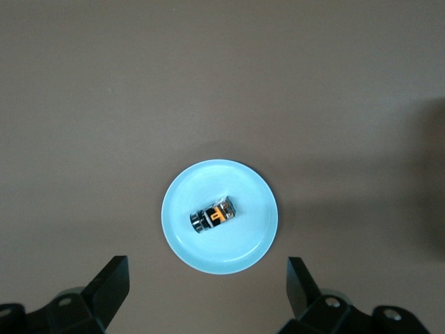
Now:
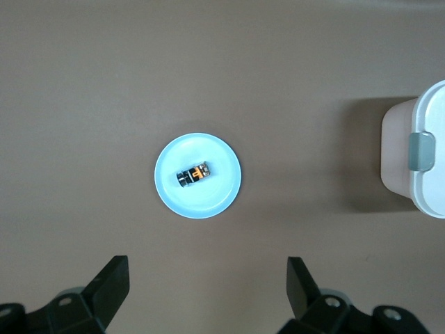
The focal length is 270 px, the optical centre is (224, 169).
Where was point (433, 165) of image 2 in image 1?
out of view
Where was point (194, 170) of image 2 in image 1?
[213, 210]
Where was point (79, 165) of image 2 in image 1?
[69, 206]
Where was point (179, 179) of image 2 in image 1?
[193, 223]
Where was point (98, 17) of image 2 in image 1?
[83, 18]
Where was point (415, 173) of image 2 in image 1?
out of view
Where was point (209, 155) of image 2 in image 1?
[233, 188]
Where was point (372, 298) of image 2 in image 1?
out of view
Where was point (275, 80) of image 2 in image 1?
[320, 80]
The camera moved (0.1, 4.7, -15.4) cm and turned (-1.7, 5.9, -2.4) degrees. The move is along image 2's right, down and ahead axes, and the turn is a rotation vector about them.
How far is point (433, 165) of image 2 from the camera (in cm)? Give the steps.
Match in image 1: out of view, so can't triangulate
Depth ≈ 44.8 cm
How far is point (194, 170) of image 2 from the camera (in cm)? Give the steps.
Match in image 1: (213, 210)
Lens distortion: small
Without the rotation = (213, 210) rotated by (1.7, -5.9, 2.4) degrees = (183, 201)
Shift in y = 201 - 170 = 31 px
Pixels from centre = 201 - 169 = 32 px
Depth = (focal length * move down - pixels from centre * move ahead) / shift = (270 * 4.7 - 32 * (-15.4)) / 31 = (1269 - (-492.8)) / 31 = 1761.8 / 31 = 56.8 cm
